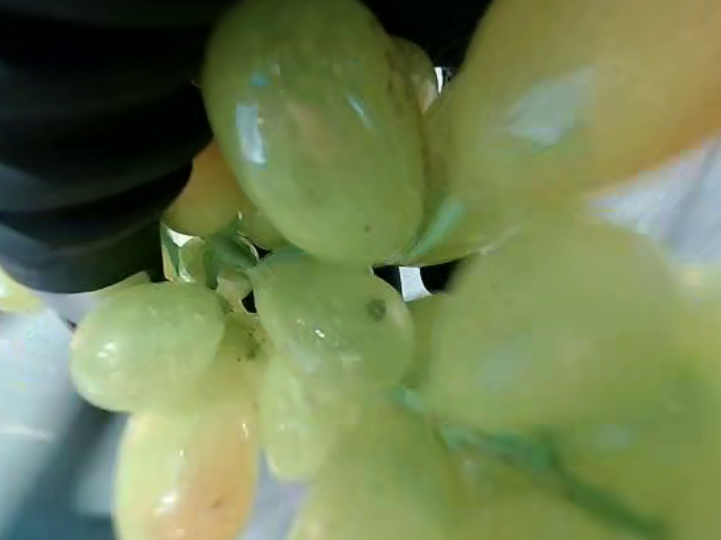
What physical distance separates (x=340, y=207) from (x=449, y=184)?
0.019 m

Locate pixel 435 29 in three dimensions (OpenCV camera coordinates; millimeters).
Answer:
(12, -38, 69)

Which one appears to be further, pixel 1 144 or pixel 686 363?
pixel 686 363

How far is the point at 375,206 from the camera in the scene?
67 mm

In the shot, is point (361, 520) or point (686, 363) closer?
point (361, 520)

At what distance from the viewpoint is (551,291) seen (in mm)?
71

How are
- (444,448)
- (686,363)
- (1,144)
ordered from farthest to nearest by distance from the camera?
(686,363) > (444,448) > (1,144)

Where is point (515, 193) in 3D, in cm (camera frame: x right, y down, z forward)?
(2.3, -1.1, 6.6)

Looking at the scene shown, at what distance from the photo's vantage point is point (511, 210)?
6.8cm

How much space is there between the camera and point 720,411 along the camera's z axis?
93 mm

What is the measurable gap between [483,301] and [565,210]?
0.065ft

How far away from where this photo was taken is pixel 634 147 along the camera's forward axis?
0.061m

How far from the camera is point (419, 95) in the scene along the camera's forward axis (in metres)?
0.069

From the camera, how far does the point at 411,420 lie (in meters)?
0.070

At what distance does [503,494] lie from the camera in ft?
0.223

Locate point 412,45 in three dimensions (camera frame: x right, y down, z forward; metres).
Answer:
(0.008, -0.035, 0.070)

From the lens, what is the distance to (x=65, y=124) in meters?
0.048

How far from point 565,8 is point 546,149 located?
0.054 ft

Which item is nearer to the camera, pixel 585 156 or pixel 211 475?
pixel 585 156

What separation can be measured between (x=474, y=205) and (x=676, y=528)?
0.079 metres

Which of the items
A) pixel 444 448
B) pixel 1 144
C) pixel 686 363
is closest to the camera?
pixel 1 144

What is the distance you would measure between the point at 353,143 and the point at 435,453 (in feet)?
0.163
